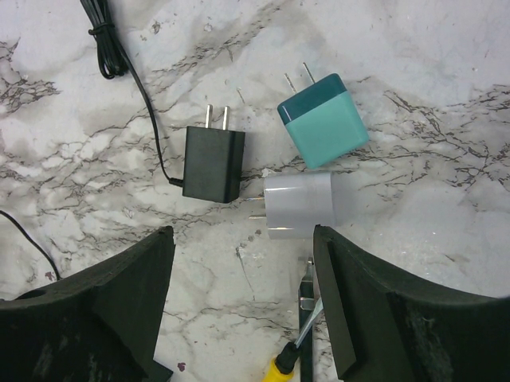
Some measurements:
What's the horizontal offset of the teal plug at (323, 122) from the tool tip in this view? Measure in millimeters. Right: 44 mm
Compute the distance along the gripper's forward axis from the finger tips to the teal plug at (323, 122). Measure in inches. Around 2.6 in
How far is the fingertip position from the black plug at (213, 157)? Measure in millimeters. Around 74 mm
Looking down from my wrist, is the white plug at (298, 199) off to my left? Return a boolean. False
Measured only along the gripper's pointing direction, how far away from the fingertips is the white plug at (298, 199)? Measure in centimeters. Around 3.9 cm
